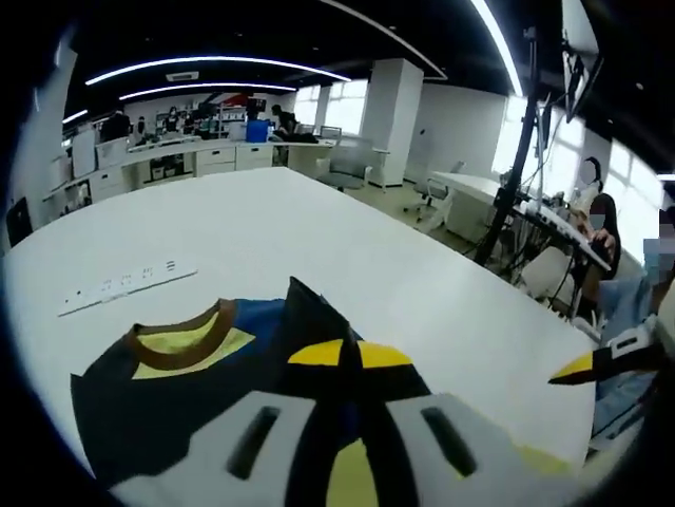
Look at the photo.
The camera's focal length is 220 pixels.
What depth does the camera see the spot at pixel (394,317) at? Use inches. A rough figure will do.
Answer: 10 inches or so.
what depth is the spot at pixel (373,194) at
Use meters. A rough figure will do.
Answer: That's 3.36 meters.
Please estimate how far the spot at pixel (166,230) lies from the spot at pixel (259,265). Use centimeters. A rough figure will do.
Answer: About 24 centimeters, straight-line.
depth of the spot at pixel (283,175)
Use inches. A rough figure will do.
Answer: 30 inches or so.
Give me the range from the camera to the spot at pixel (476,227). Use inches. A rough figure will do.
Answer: About 91 inches from the camera.
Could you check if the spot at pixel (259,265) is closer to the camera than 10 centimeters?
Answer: No
